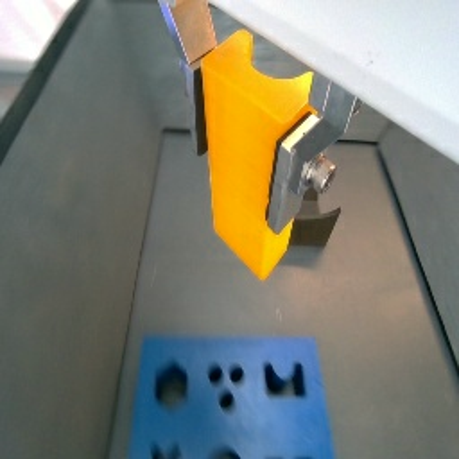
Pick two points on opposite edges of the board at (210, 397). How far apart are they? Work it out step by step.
Real size: about 23.0 cm
Endpoints: (135, 397), (325, 397)
Size in the image = 325 - 135 = 190 px
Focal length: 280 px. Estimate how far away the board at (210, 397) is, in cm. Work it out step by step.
Distance = focal length * real size / size in the image = 280 * 23.0 / 190 = 33.9 cm
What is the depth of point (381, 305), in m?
0.46
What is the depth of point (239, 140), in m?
0.13
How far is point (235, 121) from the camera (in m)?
0.13
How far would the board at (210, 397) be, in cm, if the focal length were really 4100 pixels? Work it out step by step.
Distance = focal length * real size / size in the image = 4100 * 23.0 / 190 = 496.3 cm
